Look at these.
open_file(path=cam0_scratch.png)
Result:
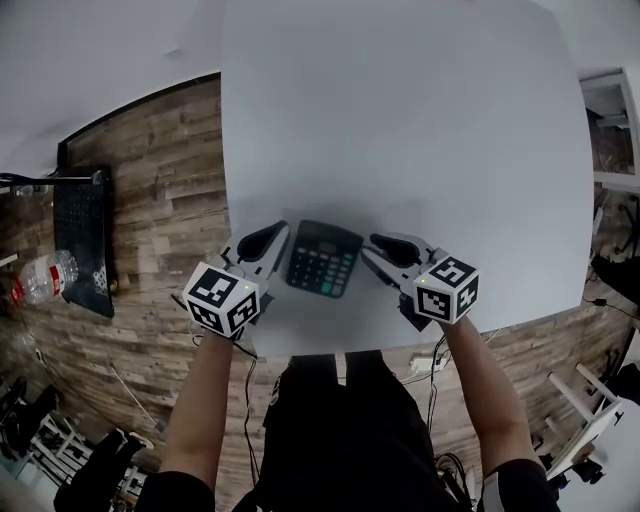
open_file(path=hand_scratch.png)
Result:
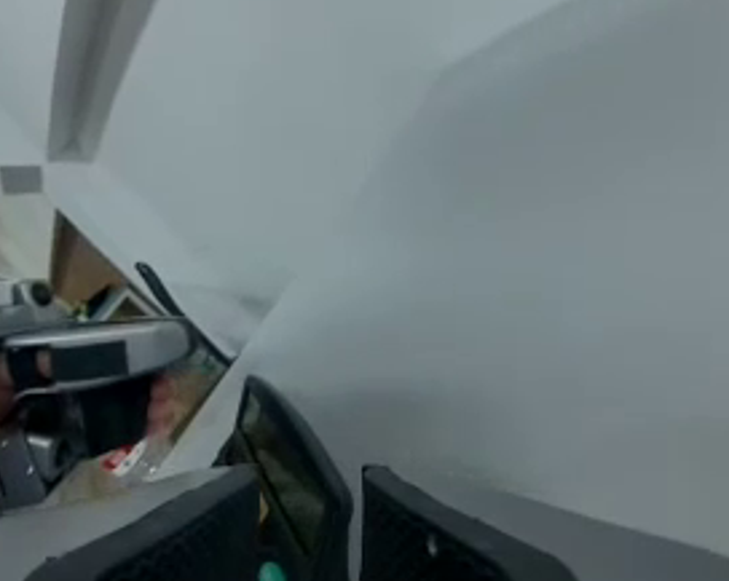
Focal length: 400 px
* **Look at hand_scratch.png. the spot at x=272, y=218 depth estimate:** 42.7 inches.
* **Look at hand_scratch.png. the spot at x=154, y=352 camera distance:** 7.9 inches.
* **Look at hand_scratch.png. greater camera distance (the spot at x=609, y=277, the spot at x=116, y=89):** The spot at x=116, y=89.
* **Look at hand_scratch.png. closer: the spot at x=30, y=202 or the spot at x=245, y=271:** The spot at x=245, y=271.
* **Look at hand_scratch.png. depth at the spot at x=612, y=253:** 6.5 inches.
